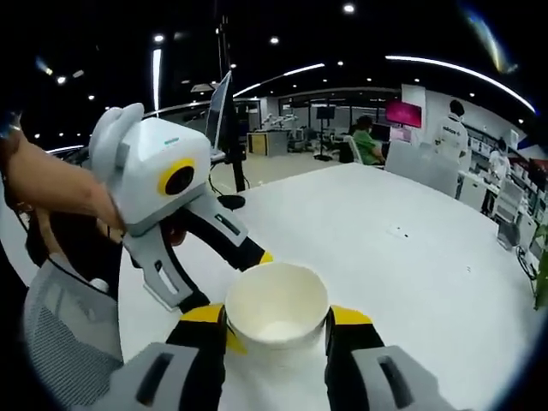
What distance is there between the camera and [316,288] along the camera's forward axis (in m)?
0.12

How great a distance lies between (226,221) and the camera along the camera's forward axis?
0.528 ft

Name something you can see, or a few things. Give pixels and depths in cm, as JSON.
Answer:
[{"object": "laptop", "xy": [219, 110], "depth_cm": 41.1}]

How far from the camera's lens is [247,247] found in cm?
16.4

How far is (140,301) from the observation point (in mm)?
232

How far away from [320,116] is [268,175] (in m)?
2.15

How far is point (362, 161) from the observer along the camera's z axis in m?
1.69

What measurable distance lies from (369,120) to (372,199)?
1844mm

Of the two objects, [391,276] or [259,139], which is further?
[259,139]

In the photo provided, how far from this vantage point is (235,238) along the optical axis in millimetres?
159

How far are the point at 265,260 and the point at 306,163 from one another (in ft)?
13.16

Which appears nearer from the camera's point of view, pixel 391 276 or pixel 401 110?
pixel 391 276

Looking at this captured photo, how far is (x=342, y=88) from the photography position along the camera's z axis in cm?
384.4

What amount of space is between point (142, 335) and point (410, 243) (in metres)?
0.55

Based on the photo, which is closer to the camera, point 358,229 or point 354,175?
point 358,229

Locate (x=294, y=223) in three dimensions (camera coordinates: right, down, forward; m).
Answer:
(0.049, 0.008, 0.428)

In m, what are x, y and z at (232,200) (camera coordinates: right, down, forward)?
(-0.124, -0.059, 0.526)

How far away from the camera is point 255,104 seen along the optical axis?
5129mm
